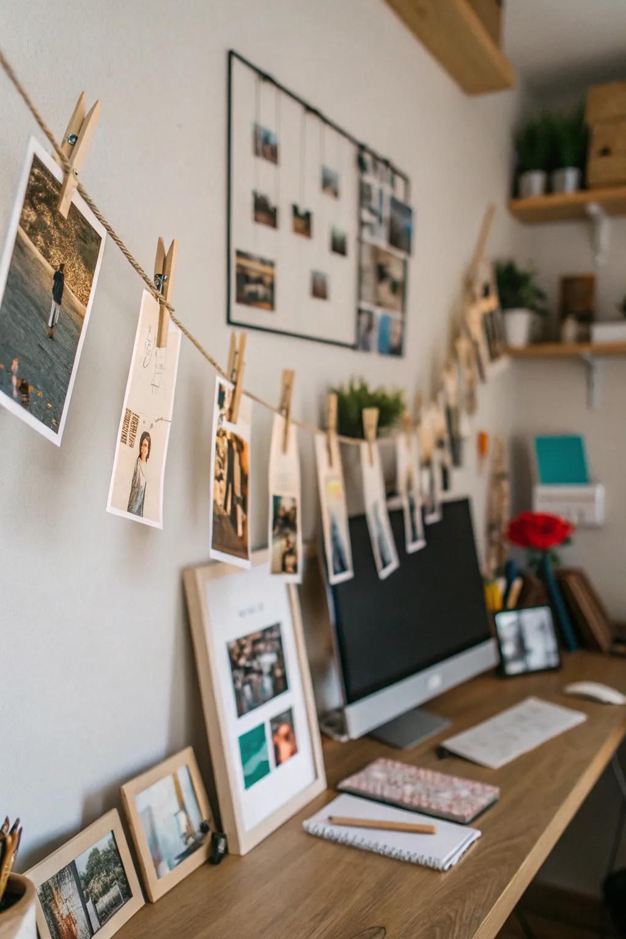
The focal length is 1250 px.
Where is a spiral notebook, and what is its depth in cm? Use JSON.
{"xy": [394, 842], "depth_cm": 155.9}
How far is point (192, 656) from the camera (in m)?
1.61
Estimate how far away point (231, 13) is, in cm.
162.9
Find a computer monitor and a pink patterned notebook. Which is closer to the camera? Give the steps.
Computer monitor: pixel (410, 626), depth ~ 196.9 cm
Pink patterned notebook: pixel (422, 791), depth ~ 168.5 cm
Depths: 168.5 < 196.9
Closer: pink patterned notebook
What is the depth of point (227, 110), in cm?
162.8
